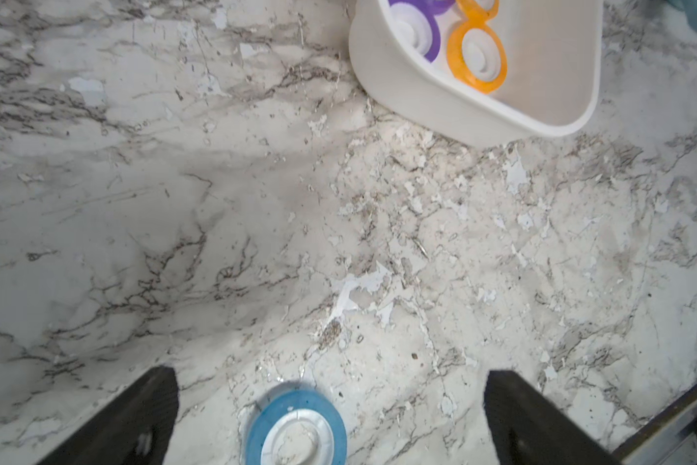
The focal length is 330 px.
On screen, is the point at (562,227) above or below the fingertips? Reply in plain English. The point at (562,227) appears above the fingertips in the 2D image.
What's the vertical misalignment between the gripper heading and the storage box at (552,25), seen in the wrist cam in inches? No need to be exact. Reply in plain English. Aligning the fingers with the storage box at (552,25), as seen in the wrist camera, takes a vertical move of 3 in up.
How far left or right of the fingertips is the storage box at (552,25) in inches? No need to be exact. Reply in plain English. Measured sideways from the fingers, the position of the storage box at (552,25) is 6 in right.
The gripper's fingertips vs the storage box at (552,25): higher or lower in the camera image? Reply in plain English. In the camera image, the gripper's fingertips appear lower than the storage box at (552,25).
